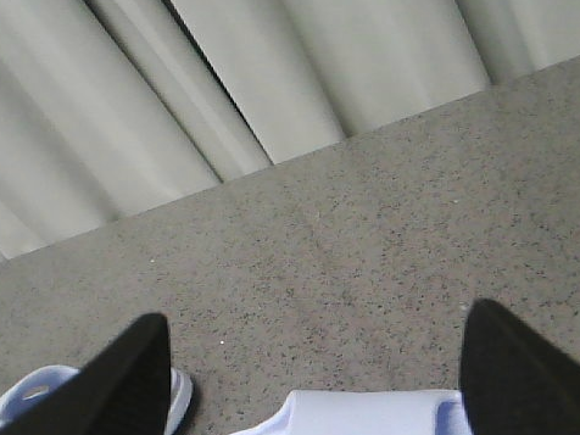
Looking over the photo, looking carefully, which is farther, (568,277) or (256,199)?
(256,199)

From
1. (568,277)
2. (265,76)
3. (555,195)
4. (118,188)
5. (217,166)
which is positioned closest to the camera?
(568,277)

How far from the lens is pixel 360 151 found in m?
0.637

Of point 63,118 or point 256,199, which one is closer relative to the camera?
point 256,199

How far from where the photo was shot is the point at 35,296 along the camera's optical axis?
2.461 ft

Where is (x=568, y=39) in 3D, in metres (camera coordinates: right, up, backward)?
(0.274, 0.175, -0.570)

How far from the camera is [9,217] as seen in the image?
835 millimetres

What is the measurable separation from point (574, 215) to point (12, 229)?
2.392ft

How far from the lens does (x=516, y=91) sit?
0.575 metres

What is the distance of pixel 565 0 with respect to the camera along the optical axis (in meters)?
0.550

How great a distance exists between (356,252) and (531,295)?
0.524 ft

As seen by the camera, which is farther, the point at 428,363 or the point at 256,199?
the point at 256,199

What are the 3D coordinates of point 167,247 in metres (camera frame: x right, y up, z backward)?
(-0.137, -0.034, -0.680)

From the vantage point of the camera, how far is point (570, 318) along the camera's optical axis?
0.352m

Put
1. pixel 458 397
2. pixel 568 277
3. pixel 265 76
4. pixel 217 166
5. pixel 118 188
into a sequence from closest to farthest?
pixel 458 397, pixel 568 277, pixel 265 76, pixel 217 166, pixel 118 188

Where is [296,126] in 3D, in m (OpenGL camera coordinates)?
(0.008, 0.105, -0.678)

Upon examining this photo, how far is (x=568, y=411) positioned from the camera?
2.96 inches

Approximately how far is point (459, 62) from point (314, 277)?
27.7 cm

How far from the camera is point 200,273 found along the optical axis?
0.603m

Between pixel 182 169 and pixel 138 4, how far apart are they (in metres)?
0.206

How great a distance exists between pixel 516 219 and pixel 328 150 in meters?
0.279

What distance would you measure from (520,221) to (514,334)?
0.364 m

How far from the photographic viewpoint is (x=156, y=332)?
10.4cm
